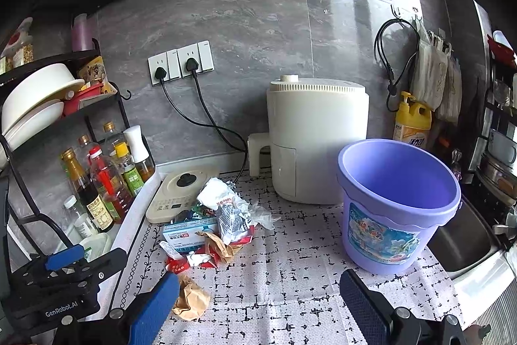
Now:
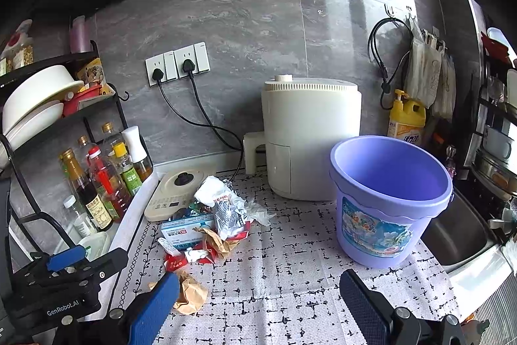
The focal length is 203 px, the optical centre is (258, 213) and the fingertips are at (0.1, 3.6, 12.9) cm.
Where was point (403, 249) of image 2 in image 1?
[410, 256]
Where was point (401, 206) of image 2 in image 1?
[410, 214]
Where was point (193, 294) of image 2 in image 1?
[195, 299]
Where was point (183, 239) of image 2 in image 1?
[186, 242]
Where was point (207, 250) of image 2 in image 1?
[210, 255]
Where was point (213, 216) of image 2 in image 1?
[216, 219]
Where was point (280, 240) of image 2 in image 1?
[285, 245]
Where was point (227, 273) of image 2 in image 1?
[230, 278]
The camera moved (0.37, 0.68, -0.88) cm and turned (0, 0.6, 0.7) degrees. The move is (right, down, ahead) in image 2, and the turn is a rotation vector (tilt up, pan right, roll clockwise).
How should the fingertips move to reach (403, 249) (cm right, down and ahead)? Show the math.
In image 1: (410, 256)
Lens distortion: too large to triangulate
Estimated depth: about 23.9 cm
Right of the camera: about 21.4 cm
Down from the camera: about 5.3 cm
Offset = (right, down, depth) - fingertips = (21.4, 5.3, 23.9) - (0.1, 3.6, 12.9) = (21.3, 1.7, 11.0) cm
Would closing now pinch that exact spot? no
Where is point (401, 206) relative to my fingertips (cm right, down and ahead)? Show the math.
In image 1: (410, 214)
Lens distortion: too large to triangulate
Estimated depth: about 17.7 cm
Right of the camera: about 15.2 cm
Down from the camera: about -0.7 cm
Offset = (right, down, depth) - fingertips = (15.2, -0.7, 17.7) - (0.1, 3.6, 12.9) = (15.1, -4.3, 4.8) cm
Would closing now pinch that exact spot? no
